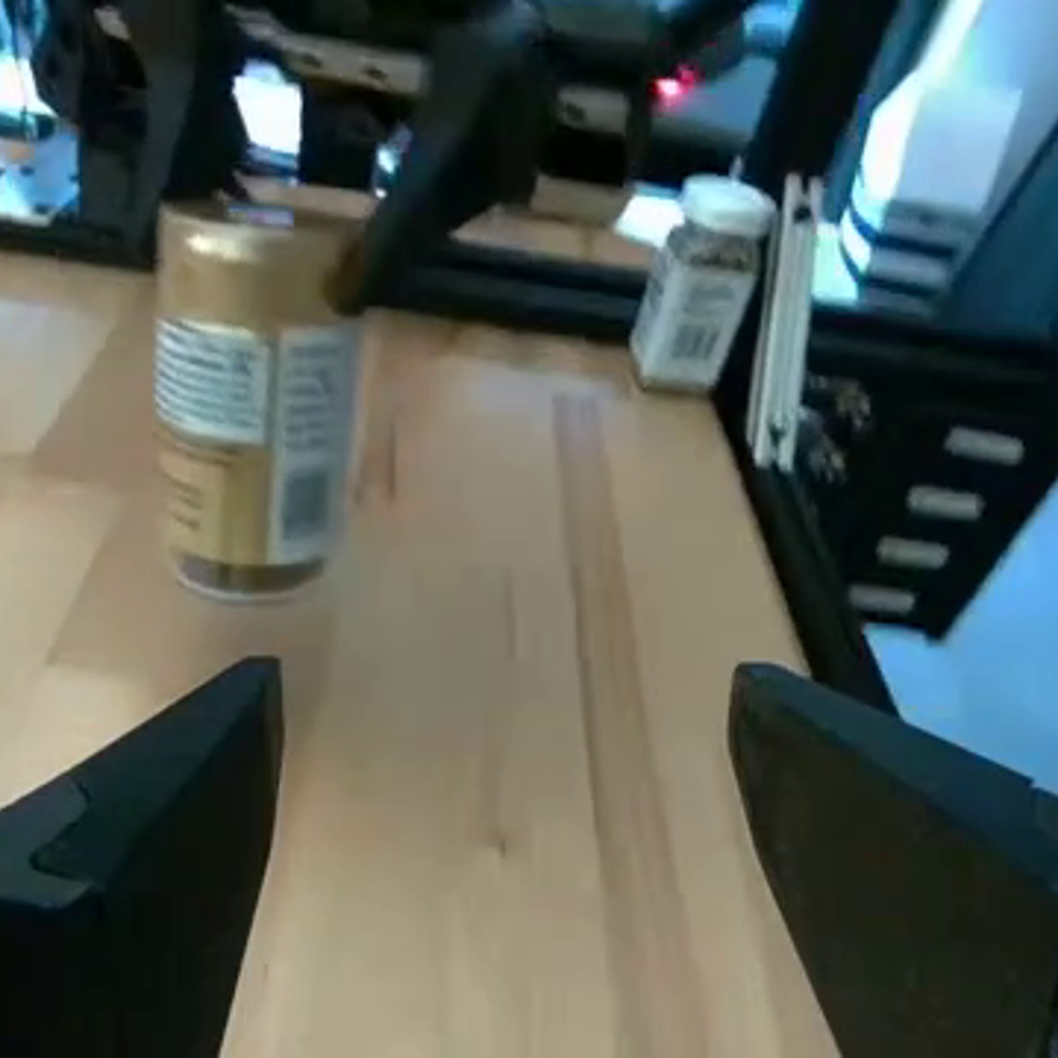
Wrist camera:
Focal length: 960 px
Would a person facing the camera see the lid to the left of the tan-lidded jar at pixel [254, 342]?
Answer: Yes
Suppose the image is cut in two down the middle and only the right piece is saved. Is the tan-lidded jar in the saved piece?
Answer: No
Would the centre of the photo get closer to the lid if the lid were nudged slightly rightward?
Answer: No
